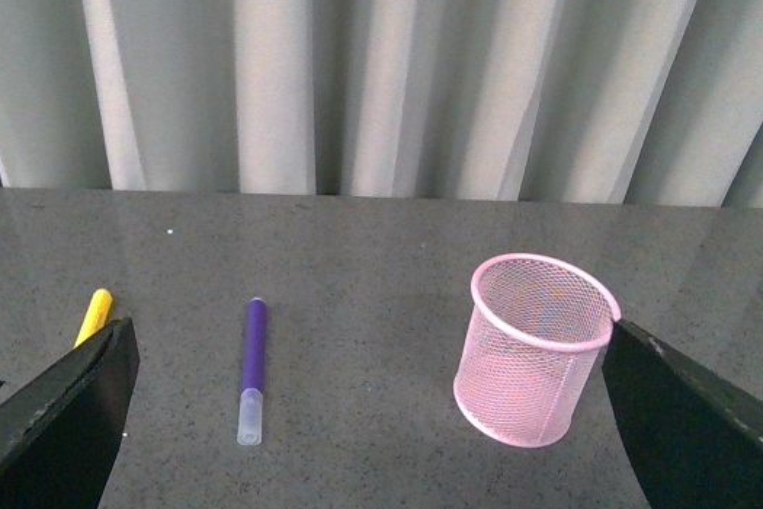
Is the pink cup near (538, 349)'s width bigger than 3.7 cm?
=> yes
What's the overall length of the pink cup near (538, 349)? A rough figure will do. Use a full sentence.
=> From one end to the other, the pink cup near (538, 349) is roughly 12 cm.
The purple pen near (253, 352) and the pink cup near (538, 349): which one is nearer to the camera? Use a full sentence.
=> Between the purple pen near (253, 352) and the pink cup near (538, 349), the one more in the foreground is the pink cup.
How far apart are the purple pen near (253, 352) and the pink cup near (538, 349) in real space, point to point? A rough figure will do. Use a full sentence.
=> The straight-line distance between the purple pen near (253, 352) and the pink cup near (538, 349) is 20 cm.
